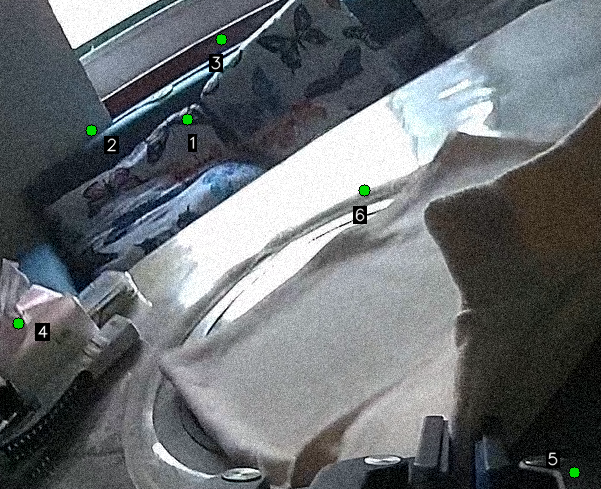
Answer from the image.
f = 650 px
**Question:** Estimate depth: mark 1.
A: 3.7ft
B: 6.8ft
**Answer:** B

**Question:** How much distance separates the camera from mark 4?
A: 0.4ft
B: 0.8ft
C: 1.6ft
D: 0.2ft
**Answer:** C

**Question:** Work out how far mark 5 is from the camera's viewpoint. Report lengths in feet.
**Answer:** 0.3ft

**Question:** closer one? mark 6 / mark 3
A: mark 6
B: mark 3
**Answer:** A

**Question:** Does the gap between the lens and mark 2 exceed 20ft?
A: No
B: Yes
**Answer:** A

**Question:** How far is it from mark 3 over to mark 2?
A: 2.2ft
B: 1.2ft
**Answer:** A

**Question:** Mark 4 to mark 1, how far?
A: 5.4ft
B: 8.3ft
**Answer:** A

